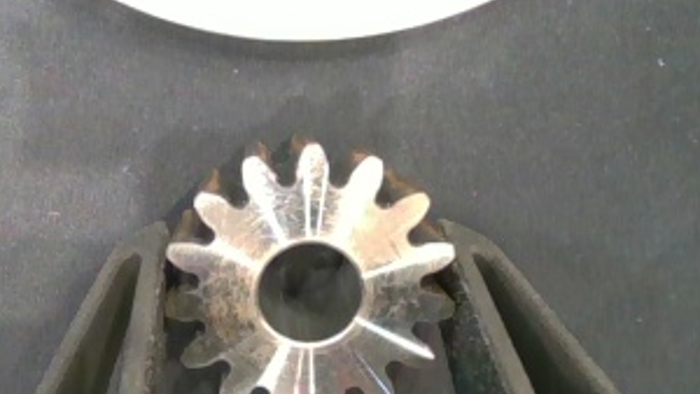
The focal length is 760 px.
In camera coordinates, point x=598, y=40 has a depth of 13.0 cm.
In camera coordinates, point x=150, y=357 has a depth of 8.7 cm.
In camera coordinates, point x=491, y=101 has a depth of 12.9 cm.
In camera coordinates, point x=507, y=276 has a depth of 10.9 cm.
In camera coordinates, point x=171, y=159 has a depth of 12.4 cm.
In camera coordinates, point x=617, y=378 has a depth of 14.2 cm.
